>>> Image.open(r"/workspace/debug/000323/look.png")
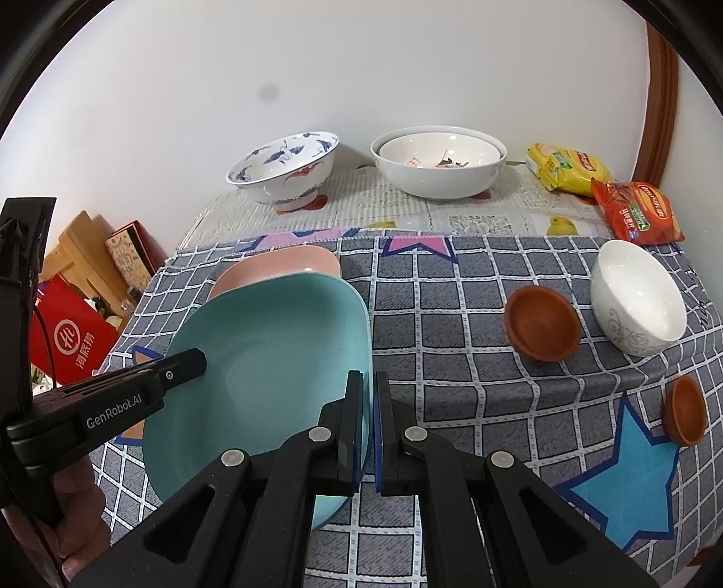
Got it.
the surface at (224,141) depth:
16 in.
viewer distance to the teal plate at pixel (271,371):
6 in.
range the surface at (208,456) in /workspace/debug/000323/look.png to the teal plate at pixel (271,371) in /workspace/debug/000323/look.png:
3 in.
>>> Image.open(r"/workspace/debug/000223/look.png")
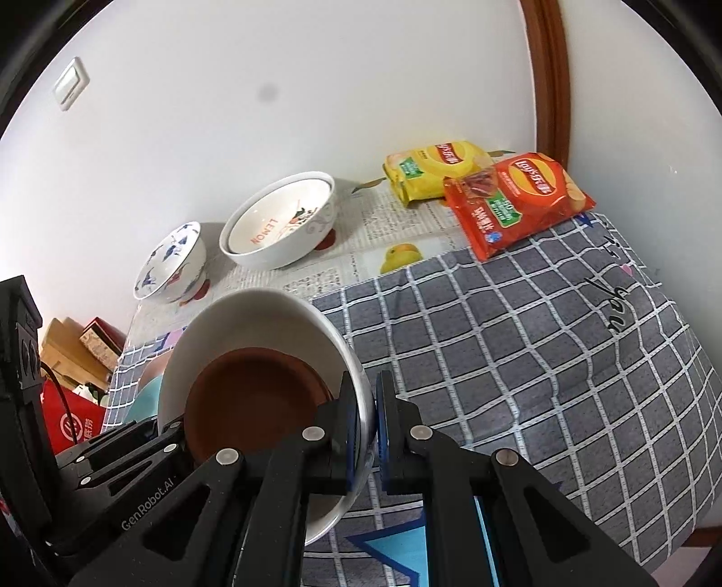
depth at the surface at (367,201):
17 in.
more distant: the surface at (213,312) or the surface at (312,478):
The surface at (213,312).
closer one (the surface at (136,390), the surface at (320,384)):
The surface at (320,384).
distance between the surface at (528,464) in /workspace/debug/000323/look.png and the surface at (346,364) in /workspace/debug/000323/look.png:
6 in.
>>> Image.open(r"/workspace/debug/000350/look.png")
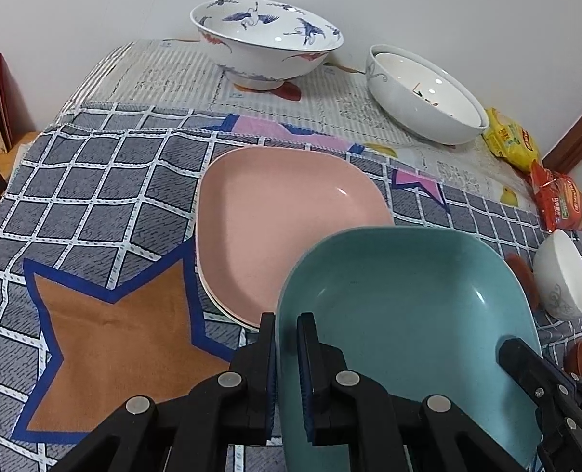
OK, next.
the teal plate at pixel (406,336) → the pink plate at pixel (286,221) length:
5 in.
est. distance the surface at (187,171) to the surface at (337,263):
6 in.
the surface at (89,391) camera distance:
5 in.
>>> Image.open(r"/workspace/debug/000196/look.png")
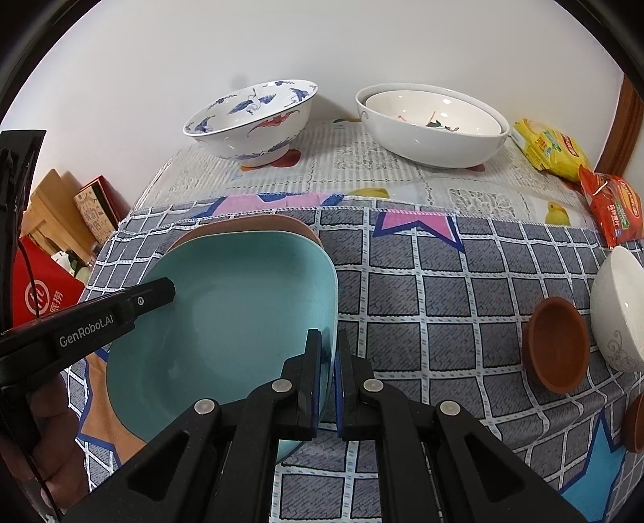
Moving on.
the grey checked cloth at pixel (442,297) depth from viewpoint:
7 in.
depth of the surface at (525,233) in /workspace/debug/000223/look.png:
11 in.
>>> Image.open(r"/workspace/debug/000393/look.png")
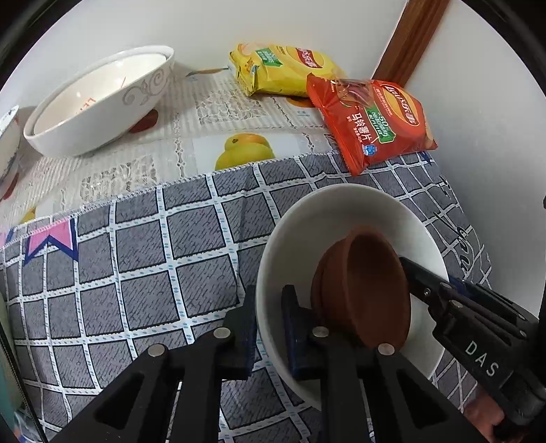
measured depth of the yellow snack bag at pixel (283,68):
8 in.
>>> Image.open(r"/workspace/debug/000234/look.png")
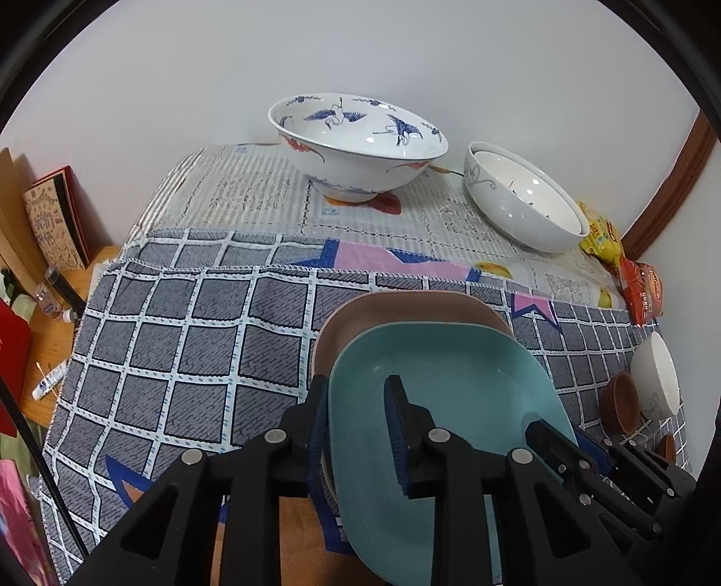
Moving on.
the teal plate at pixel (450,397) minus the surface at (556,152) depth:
-7 in.
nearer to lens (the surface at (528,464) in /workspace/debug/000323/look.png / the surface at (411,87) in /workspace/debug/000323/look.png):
The surface at (528,464) in /workspace/debug/000323/look.png.
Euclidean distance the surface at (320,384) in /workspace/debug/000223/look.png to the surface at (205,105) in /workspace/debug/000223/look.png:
19 in.
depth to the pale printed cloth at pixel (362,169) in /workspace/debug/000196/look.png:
10 in.
